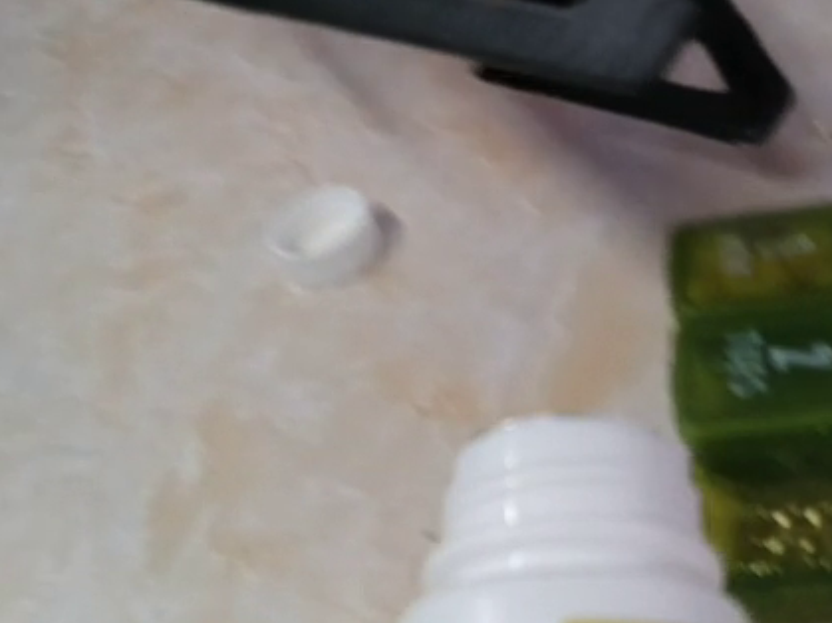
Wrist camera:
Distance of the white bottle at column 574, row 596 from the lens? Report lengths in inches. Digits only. 3.1
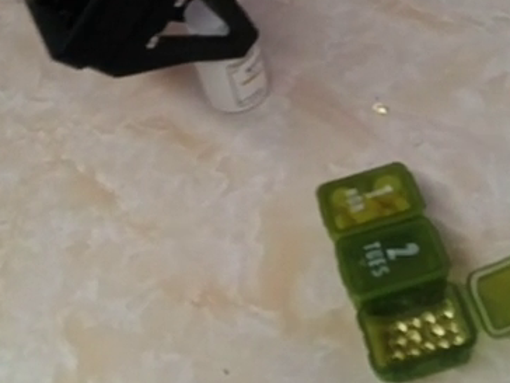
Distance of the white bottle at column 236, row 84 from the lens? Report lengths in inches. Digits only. 14.0
